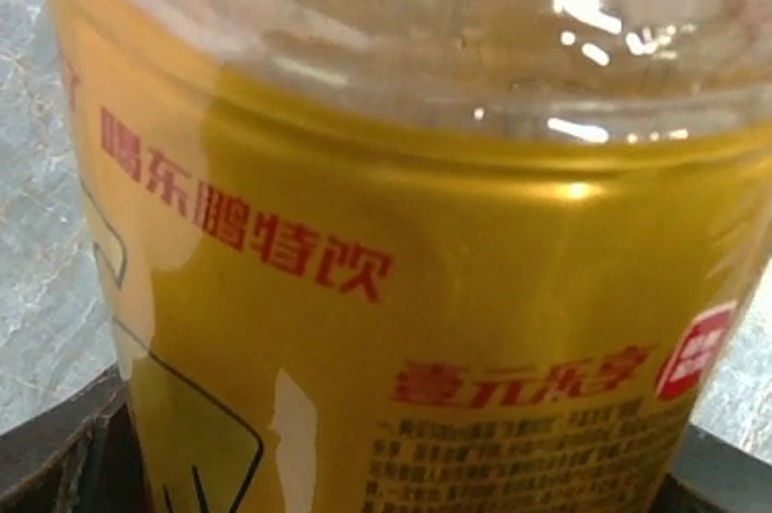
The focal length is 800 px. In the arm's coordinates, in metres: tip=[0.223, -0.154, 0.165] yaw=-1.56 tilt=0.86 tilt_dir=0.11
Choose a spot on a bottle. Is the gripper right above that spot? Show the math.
Bottle: at (512, 235)
Going straight down, the gripper lands at: (361, 353)
Error right in the picture ≈ 0.023 m
Error up in the picture ≈ 0.022 m
Picture right, in the arm's axes = (cos(yaw), sin(yaw)) = (cos(-1.56), sin(-1.56)) = (0.011, -1.000)
Picture up, in the arm's axes = (-sin(yaw), cos(yaw)) = (1.000, 0.011)
Move = error right × picture right + error up × picture up = 0.023 × (0.011, -1.000) + 0.022 × (1.000, 0.011) = (0.022, -0.023) m
New position = tip + move = (0.223, -0.154) + (0.022, -0.023) = (0.245, -0.177) m
Length of the move = √(0.022² + (-0.023)²) = 0.032 m
Lined up (within 0.02 m)? 0.032 ≥ 0.02, so no
